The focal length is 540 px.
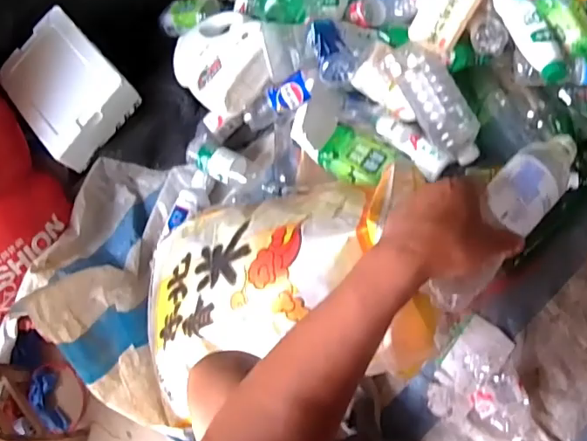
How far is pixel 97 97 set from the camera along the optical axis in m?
1.082

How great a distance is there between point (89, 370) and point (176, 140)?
22.25 inches

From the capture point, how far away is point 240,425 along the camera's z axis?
37.9cm

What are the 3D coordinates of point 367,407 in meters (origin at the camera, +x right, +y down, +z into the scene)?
(0.108, 0.309, 0.852)

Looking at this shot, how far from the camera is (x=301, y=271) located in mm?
693

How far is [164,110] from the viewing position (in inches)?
48.89

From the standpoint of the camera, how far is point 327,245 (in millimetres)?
686

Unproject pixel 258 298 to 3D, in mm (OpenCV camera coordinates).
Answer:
(-50, 104, 723)

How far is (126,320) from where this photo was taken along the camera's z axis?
3.491 ft

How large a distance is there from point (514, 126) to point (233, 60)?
563 mm

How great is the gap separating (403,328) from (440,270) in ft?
0.965

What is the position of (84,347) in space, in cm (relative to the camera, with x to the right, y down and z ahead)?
(-40.0, 22.4, 92.0)

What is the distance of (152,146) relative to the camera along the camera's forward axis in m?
1.250

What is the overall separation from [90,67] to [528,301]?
3.287 ft

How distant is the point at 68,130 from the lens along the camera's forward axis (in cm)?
109.0

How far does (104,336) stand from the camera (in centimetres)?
93.7
